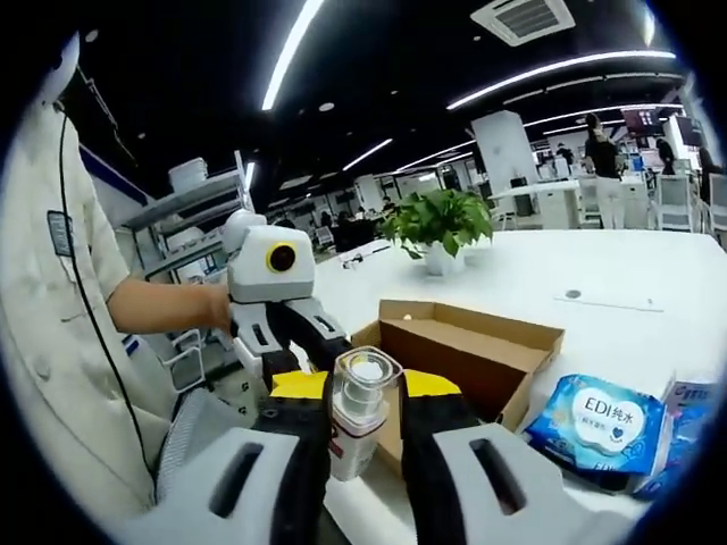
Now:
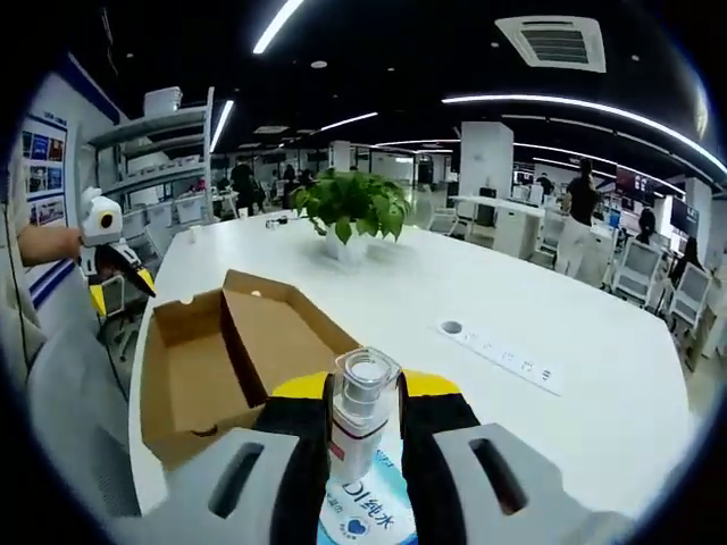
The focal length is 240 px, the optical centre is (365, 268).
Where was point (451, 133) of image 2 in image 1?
[465, 136]
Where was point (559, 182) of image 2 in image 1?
[575, 147]
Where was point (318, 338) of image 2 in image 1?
[487, 335]
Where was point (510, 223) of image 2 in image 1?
[552, 203]
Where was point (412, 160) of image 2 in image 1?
[435, 175]
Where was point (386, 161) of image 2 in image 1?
[411, 184]
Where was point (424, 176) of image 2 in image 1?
[452, 187]
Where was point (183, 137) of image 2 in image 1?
[216, 207]
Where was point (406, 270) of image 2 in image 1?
[507, 266]
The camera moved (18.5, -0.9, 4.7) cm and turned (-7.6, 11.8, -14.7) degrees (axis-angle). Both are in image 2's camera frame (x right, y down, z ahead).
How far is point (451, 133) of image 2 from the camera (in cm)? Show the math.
Match in image 1: (465, 136)
Lens distortion: too large to triangulate
Depth ≈ 501.0 cm
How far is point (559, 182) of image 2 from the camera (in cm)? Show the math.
Match in image 1: (575, 147)
Lens distortion: too large to triangulate
Depth ≈ 418.2 cm
